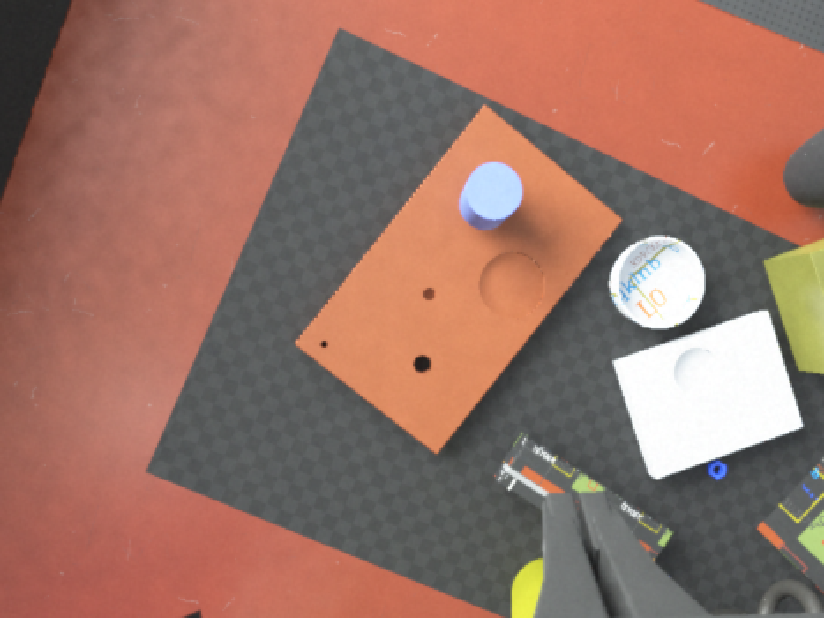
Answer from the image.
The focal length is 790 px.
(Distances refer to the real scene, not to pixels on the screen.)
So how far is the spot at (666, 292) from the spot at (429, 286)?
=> 14 centimetres
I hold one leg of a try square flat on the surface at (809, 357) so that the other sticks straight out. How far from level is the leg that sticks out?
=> 0 degrees
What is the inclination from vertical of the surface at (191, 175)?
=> 90 degrees
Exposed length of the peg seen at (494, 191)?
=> 5 centimetres
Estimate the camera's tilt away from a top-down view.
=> 1 degree
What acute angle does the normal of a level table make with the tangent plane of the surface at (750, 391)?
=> 90 degrees
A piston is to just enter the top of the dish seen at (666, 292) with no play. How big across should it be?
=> 5 centimetres
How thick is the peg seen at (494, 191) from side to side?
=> 3 centimetres
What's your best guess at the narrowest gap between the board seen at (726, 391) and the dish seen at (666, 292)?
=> 1 centimetre
